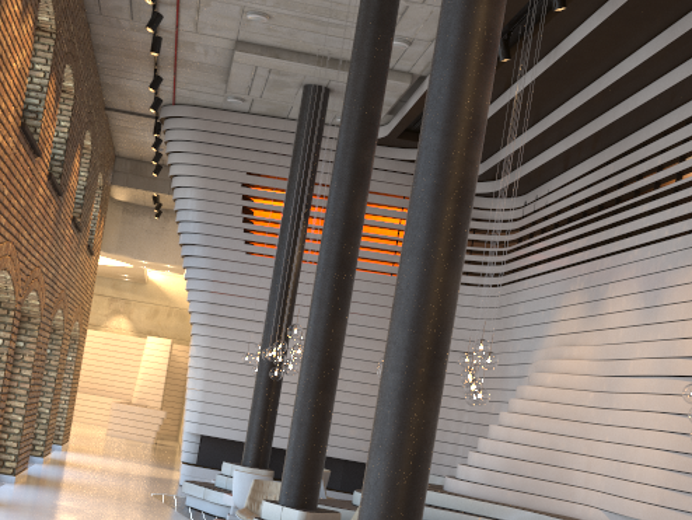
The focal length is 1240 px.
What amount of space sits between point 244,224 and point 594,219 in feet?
21.3

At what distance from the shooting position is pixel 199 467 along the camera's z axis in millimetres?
20009

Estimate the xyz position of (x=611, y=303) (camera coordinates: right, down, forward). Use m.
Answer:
(2.98, 0.50, 14.15)

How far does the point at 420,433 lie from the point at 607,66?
7.66 meters

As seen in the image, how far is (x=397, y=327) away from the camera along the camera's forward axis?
7210 millimetres

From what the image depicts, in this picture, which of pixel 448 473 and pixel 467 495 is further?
pixel 448 473

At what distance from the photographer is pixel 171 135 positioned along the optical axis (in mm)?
20372

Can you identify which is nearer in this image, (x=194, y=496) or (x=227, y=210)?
(x=194, y=496)

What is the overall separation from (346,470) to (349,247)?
922 centimetres

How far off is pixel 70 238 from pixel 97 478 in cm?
373

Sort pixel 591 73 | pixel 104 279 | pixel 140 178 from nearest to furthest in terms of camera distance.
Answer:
pixel 591 73, pixel 140 178, pixel 104 279

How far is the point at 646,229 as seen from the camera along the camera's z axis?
13750mm

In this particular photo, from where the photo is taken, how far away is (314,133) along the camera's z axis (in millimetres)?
17143

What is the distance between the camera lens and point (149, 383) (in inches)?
1367

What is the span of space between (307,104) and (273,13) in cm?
251

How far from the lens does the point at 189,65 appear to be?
1773cm

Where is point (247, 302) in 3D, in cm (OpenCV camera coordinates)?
(-161, 69, 2008)

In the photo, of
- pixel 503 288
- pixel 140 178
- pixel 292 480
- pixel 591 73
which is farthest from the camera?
pixel 140 178

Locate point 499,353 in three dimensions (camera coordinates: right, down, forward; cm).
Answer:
(225, 139, 1834)

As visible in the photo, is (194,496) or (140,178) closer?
(194,496)

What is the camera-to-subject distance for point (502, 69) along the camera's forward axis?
49.3 feet

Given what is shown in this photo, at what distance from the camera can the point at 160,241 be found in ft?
107

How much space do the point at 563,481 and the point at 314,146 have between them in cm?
592
